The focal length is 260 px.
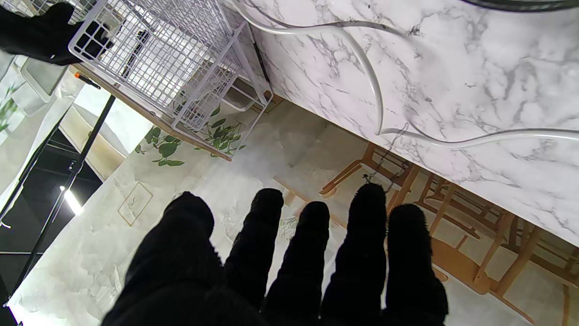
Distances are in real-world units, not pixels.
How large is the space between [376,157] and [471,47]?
0.564 m

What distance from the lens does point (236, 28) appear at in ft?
1.164

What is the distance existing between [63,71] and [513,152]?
184.7 centimetres

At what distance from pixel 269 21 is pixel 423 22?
18.9 cm

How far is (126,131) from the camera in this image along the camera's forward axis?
79.97 inches

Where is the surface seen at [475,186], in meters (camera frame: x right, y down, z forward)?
(0.266, 0.034, 0.372)

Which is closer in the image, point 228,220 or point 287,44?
point 287,44

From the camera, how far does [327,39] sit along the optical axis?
0.910ft

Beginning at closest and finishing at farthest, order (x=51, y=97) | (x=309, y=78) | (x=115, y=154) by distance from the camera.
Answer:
1. (x=309, y=78)
2. (x=51, y=97)
3. (x=115, y=154)

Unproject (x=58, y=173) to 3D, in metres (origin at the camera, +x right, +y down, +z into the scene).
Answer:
(-3.025, 0.137, 3.203)

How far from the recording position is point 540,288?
0.537 meters

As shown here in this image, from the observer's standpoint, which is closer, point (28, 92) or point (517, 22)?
point (517, 22)

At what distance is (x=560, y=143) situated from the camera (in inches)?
8.19

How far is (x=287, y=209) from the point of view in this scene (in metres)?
0.704

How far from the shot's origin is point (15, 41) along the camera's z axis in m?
0.219

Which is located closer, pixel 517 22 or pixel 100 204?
pixel 517 22

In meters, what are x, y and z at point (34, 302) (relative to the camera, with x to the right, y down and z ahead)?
(-0.872, 0.477, 0.805)

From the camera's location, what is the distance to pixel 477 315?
1.729 ft

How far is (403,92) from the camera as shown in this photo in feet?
0.923

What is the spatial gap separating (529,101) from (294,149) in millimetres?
615

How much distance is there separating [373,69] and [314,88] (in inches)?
5.95

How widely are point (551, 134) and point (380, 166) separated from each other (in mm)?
517

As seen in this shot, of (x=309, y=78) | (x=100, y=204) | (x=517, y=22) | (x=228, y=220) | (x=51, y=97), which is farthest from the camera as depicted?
(x=51, y=97)
